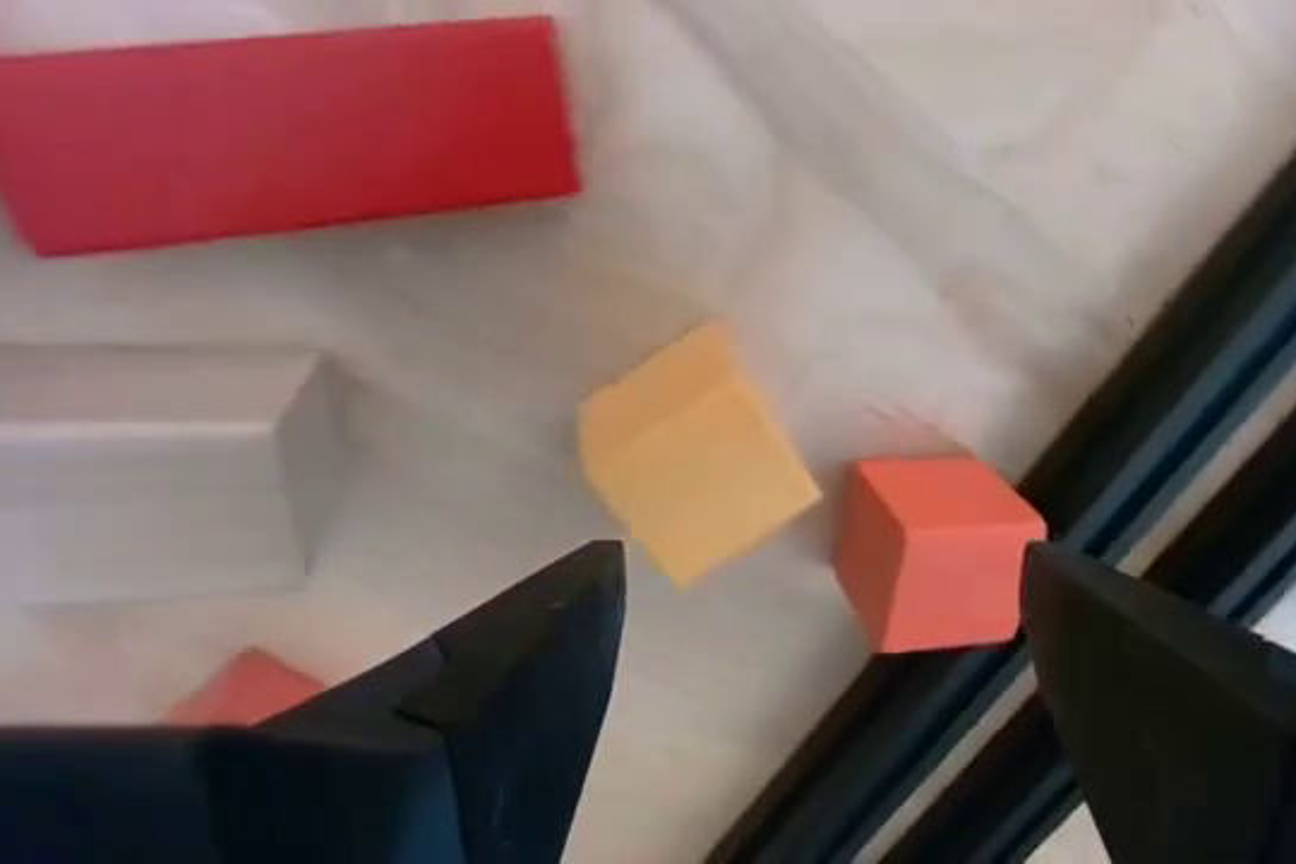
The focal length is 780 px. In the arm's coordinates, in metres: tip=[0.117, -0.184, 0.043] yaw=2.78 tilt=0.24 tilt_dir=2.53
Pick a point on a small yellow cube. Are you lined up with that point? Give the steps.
Small yellow cube: at (692, 457)
Going straight down, the gripper lands at: (773, 481)
Error right in the image: about -0.014 m
Error up in the image: about 0.006 m
Image right, in the arm's axes = (cos(yaw), sin(yaw)) = (cos(2.78), sin(2.78)) = (-0.935, 0.354)
Image up, in the arm's axes = (-sin(yaw), cos(yaw)) = (-0.354, -0.935)
Move = error right * image right + error up * image up = -0.014 * (-0.935, 0.354) + 0.006 * (-0.354, -0.935) = (0.011, -0.011) m
New position = tip + move = (0.117, -0.184) + (0.011, -0.011) = (0.128, -0.195) m
Distance to move = sqrt(0.011^2 + (-0.011)^2) = 0.016 m
Lined up (within 0.02 m)? 0.016 < 0.02, so yes
